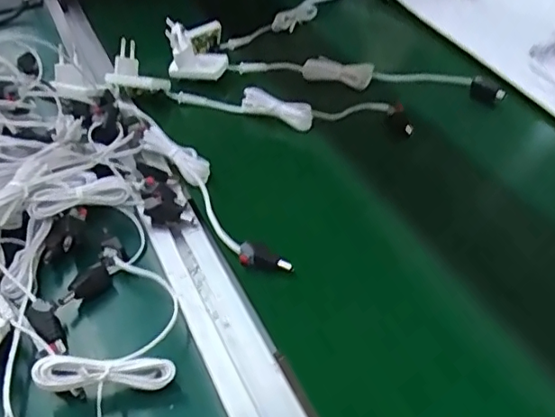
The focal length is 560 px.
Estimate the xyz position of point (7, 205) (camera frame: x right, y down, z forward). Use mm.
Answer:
(-190, -2, 396)

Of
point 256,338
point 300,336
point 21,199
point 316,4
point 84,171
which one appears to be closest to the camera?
point 256,338

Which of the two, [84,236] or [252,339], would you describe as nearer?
[252,339]

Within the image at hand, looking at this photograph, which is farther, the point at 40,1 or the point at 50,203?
the point at 40,1

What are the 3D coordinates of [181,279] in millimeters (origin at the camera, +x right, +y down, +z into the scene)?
(-69, 51, 404)

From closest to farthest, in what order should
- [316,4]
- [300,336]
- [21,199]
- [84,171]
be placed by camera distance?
[21,199] → [84,171] → [300,336] → [316,4]

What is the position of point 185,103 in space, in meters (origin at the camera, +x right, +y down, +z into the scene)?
(-0.096, -0.110, 0.588)

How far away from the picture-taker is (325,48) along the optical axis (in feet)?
2.555

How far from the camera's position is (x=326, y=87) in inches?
24.74

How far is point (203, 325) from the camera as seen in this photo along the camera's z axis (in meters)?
0.373

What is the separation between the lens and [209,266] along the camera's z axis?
16.64 inches

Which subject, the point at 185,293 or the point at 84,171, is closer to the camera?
the point at 185,293

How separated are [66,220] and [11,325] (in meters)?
0.092

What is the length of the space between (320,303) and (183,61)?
30.5 cm

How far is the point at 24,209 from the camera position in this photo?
16.52 inches

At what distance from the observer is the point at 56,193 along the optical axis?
42.7 centimetres

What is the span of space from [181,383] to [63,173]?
0.199m

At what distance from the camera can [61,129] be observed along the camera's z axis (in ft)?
1.485

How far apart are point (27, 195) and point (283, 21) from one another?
17.12 inches

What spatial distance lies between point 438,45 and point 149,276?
554 millimetres

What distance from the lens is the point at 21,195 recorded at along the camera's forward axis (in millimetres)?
405

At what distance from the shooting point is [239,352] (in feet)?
1.202

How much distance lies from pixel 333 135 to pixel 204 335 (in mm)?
285
